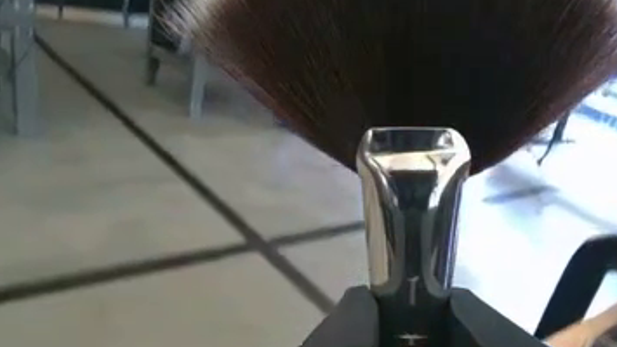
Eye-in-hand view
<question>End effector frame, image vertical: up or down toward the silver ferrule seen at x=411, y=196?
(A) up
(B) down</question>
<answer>A</answer>
